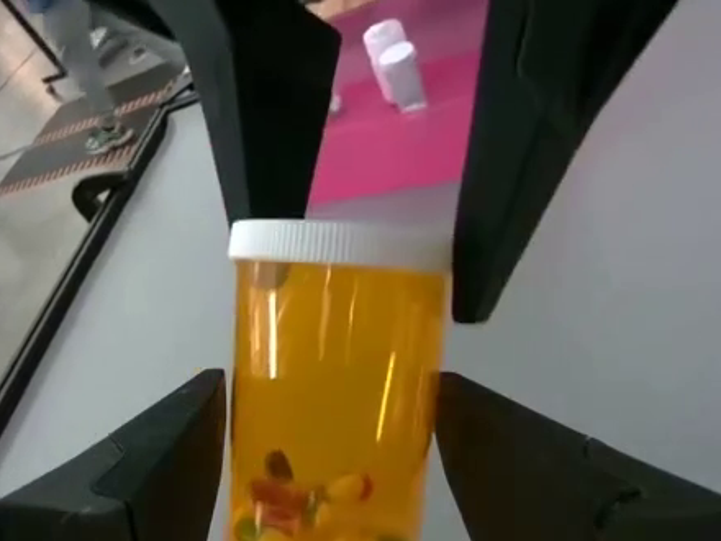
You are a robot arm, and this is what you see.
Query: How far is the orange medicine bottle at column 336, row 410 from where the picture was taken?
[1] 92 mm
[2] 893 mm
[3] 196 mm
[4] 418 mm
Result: [1]
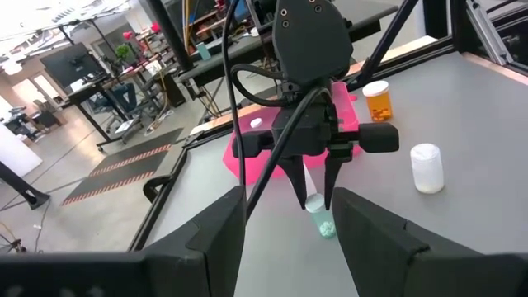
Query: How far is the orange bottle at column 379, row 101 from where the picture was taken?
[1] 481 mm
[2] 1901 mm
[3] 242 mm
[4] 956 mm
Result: [1]
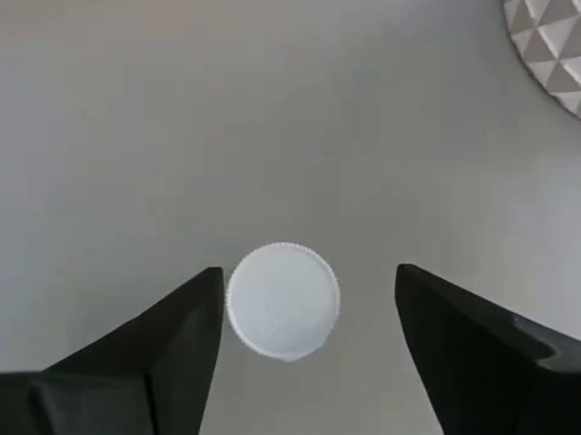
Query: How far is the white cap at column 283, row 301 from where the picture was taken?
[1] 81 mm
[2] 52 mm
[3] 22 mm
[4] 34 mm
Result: [1]
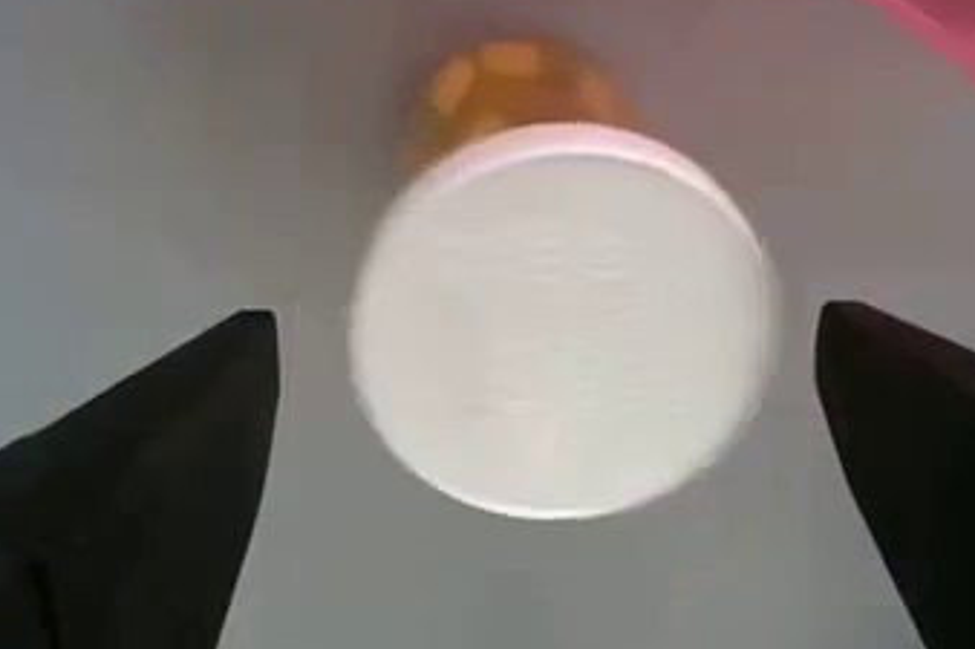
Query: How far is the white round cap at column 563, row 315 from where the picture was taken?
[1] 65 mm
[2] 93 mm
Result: [2]
